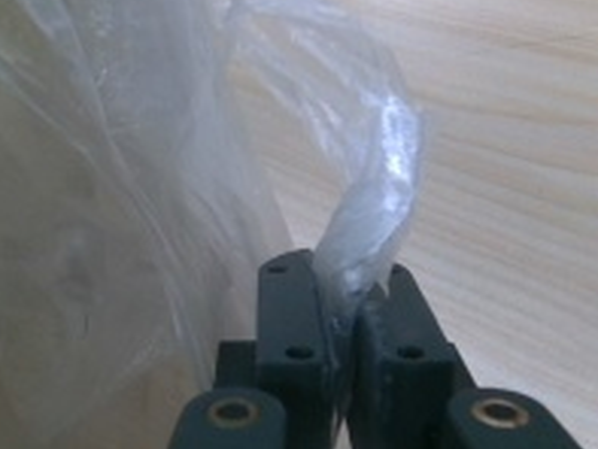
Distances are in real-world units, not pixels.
distance from the point at (547, 128) to the point at (520, 432) is roughly 0.189 m
Relative to the camera, the point at (547, 128) sits at a depth of 0.238 m.
Measured from the camera, the farther of the point at (444, 116) and the point at (563, 447) is the point at (444, 116).
When the point at (411, 56) and the point at (520, 432) are compared by distance to the camera, the closer is the point at (520, 432).
The camera sees the point at (104, 414) at a depth of 0.194 m.
In this image, the depth of the point at (444, 229) is roughly 0.225 m.
